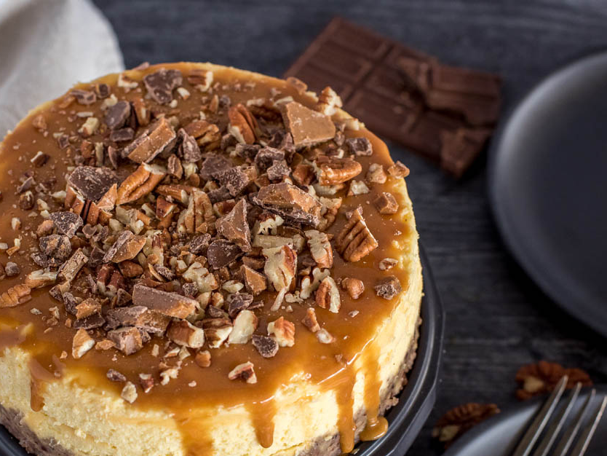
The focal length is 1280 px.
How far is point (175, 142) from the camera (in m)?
0.48
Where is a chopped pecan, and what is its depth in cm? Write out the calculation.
Position in the image: (546, 378)
Edge pixels: (515, 382), (589, 375)
Apparent size = √((589 - 515)² + (382 - 375)²) = 74 px
Actual size ≈ 3.2 cm
Depth = focal length × actual size / apparent size = 1280 × 3.2 / 74 = 55.4 cm
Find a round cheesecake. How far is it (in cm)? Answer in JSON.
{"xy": [189, 283], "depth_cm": 44.0}
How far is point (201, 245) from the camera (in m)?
0.45
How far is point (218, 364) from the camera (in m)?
0.42
